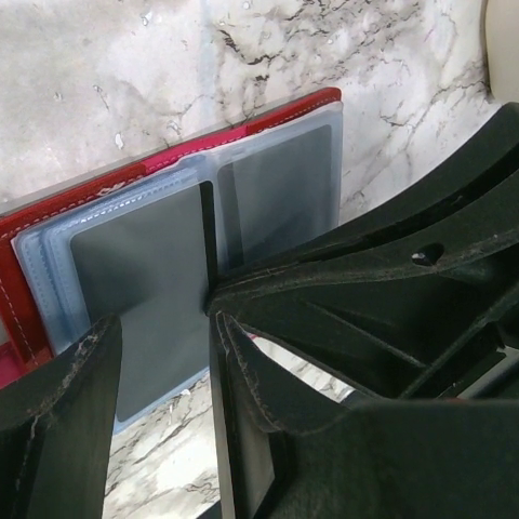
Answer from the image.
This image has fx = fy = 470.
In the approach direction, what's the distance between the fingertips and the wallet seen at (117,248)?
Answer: About 2.0 centimeters.
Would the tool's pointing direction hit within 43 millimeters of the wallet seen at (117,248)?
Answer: Yep.
